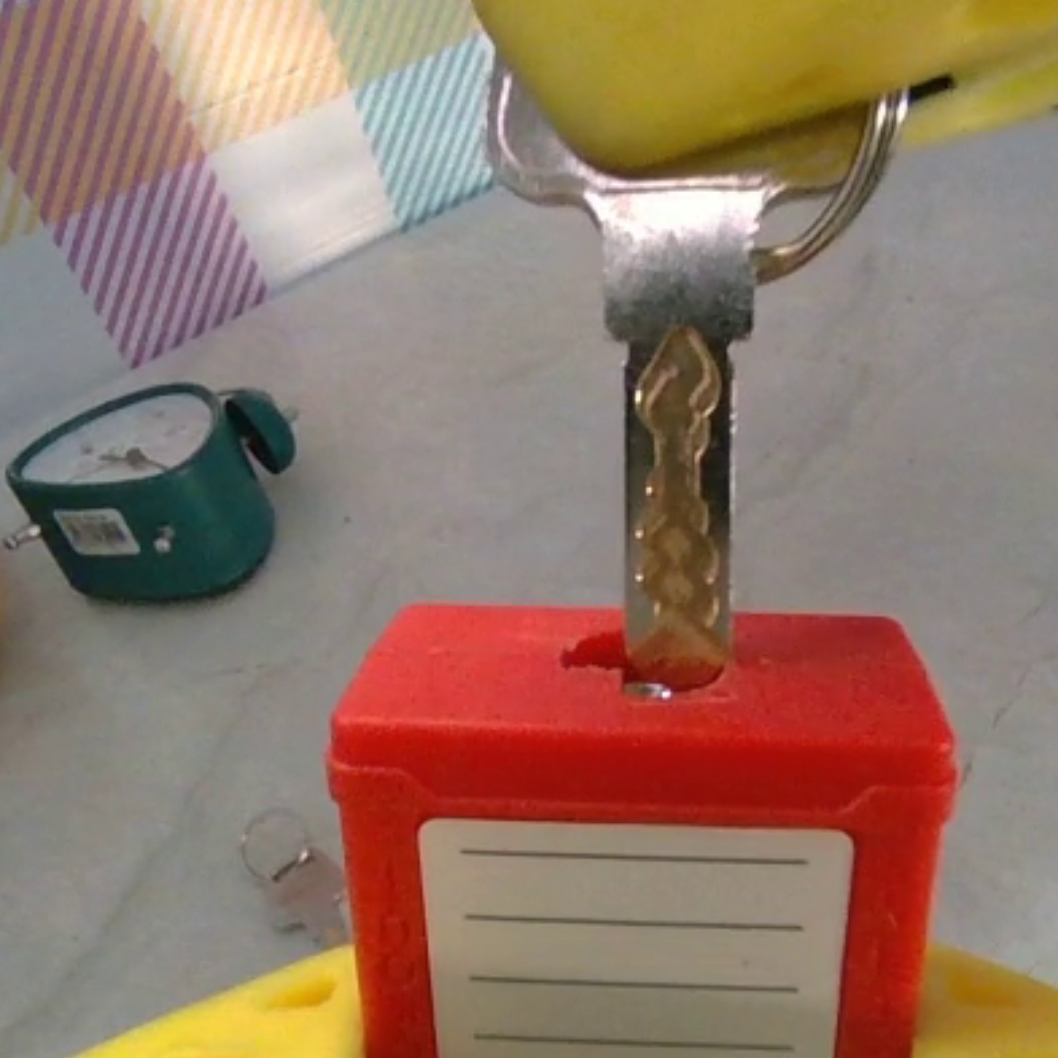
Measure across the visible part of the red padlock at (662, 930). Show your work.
Actual size ~ 3.6 cm
Opposite edges: (357, 921), (924, 938)
Apparent size = sqrt((924 - 357)**2 + (938 - 921)**2) = 567 px
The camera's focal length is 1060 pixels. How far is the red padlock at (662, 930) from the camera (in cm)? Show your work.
Depth = focal length * actual size / apparent size = 1060 * 3.6 / 567 = 6.7 cm
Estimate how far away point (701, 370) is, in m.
0.067
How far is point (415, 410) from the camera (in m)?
0.481
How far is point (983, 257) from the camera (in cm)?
49.0
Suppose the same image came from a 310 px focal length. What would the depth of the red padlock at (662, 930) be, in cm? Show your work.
Depth = focal length * actual size / apparent size = 310 * 3.6 / 567 = 2.0 cm
